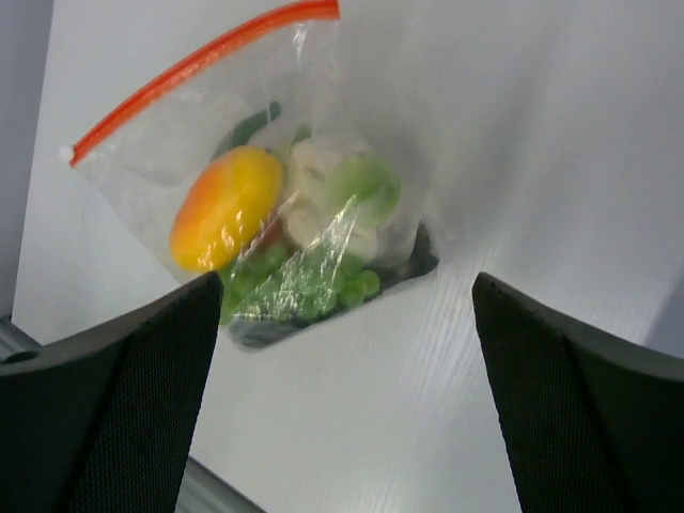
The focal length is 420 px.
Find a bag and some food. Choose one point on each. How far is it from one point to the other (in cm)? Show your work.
Bag: pixel (269, 165), depth ≈ 31.0 cm
Food: pixel (231, 200), depth ≈ 29.9 cm
Difference across the image ≈ 3.8 cm
Depth difference = 31.0 − 29.9 = 1.1 cm
Straight-line distance = √(difference across the image² + depth difference²) = √(3.8² + 1.1²) = 4.0 cm
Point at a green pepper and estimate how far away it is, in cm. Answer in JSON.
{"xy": [250, 125], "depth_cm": 41.7}
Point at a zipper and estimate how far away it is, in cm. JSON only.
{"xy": [254, 29], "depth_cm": 27.5}
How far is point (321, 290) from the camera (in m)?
0.31
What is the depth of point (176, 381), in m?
0.11
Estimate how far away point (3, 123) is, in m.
0.58
